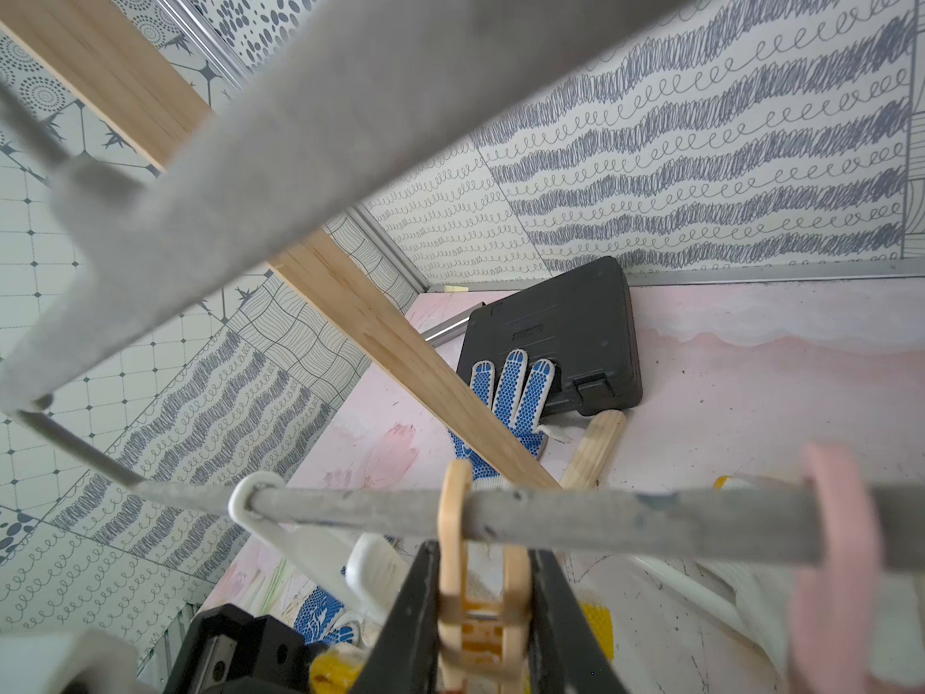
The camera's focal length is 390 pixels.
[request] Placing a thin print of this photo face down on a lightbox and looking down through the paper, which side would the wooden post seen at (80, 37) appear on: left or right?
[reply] right
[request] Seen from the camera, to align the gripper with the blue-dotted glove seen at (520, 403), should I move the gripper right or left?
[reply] right
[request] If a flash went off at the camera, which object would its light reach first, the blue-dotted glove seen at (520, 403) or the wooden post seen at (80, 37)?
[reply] the wooden post
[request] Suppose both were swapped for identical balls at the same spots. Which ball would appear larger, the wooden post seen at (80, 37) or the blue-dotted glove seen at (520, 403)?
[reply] the wooden post
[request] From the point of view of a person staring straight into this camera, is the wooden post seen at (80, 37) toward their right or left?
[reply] right
